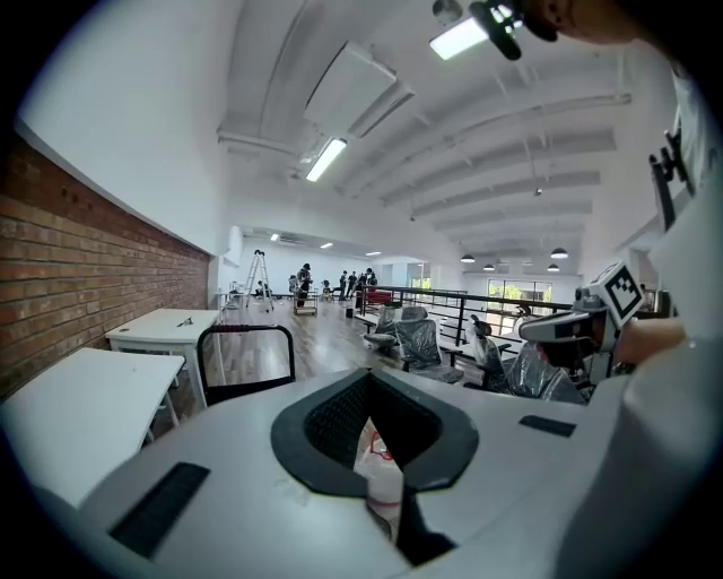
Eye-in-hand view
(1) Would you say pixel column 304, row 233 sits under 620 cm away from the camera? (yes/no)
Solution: Yes
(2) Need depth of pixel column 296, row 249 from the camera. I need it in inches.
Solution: 216.5 in
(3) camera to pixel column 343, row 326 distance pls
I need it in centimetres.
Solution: 394.2 cm
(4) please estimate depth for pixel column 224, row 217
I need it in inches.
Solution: 105.2 in
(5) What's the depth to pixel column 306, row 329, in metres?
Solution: 3.458 m
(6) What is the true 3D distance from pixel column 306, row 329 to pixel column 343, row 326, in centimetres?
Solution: 88.7 cm
